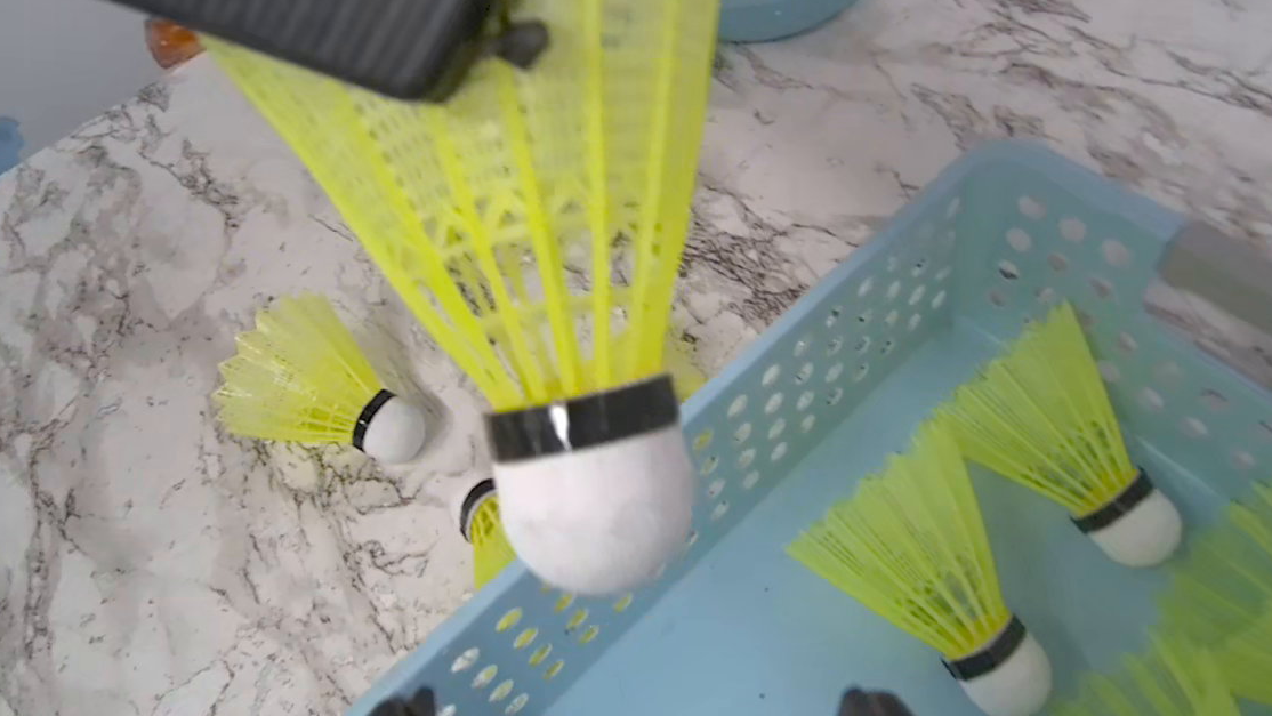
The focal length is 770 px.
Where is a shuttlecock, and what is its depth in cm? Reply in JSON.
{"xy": [1031, 411], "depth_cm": 24.7}
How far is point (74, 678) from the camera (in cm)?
30.3
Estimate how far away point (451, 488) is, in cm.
32.2
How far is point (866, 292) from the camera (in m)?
0.256
